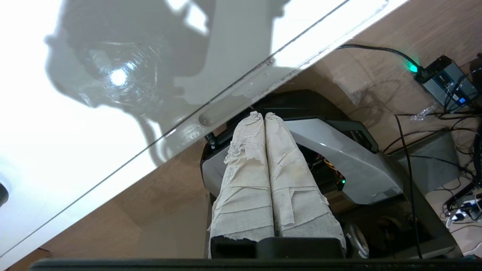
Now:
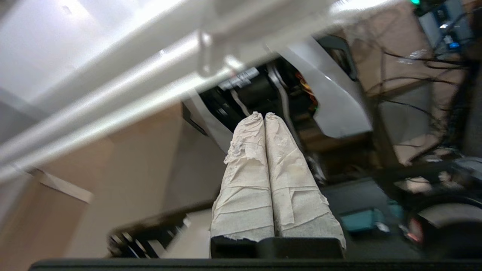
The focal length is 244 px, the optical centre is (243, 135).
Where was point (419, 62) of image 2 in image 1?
[431, 116]
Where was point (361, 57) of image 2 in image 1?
[373, 120]
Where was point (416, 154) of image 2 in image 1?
[452, 196]
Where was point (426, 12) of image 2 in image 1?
[428, 79]
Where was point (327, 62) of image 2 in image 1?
[348, 144]
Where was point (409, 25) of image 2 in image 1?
[413, 89]
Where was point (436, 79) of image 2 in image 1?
[453, 128]
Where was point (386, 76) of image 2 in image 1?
[402, 132]
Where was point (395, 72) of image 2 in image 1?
[410, 128]
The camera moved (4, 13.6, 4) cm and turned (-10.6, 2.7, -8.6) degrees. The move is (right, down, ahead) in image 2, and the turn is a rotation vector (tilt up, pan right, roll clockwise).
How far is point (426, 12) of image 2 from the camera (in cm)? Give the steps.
In image 1: (428, 79)
Lens distortion: small
Without the rotation = (428, 79) rotated by (10.6, -2.7, 8.6) degrees = (429, 61)
Disparity in y = 61 - 12 = 49 px
Pixels from centre = 61 - 135 = -74 px
Depth = (focal length * move down - pixels from centre * move ahead) / disparity = (244 * 13.6 - (-74) * 4) / 49 = (3318.4 - (-296)) / 49 = 3614.4 / 49 = 73.8 cm
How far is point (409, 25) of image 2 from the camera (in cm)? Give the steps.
In image 1: (413, 89)
Lens distortion: small
Without the rotation = (413, 89) rotated by (10.6, -2.7, 8.6) degrees = (412, 69)
Disparity in y = 69 - 25 = 44 px
Pixels from centre = 69 - 135 = -66 px
Depth = (focal length * move down - pixels from centre * move ahead) / disparity = (244 * 13.6 - (-66) * 4) / 44 = (3318.4 - (-264)) / 44 = 3582.4 / 44 = 81.4 cm
